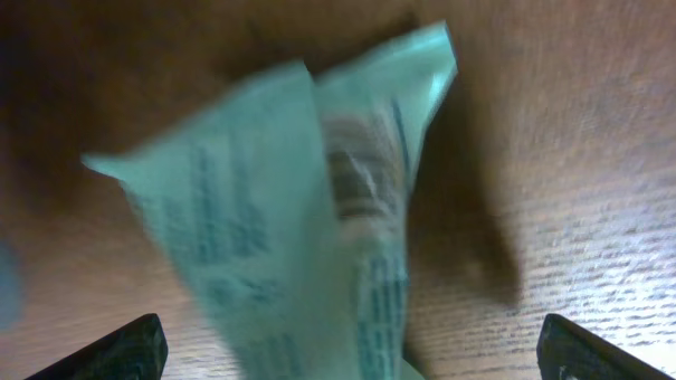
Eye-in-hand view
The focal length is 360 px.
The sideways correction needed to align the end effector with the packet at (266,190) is 1.6 centimeters left.
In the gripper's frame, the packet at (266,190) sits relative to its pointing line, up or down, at 4.4 centimeters up.
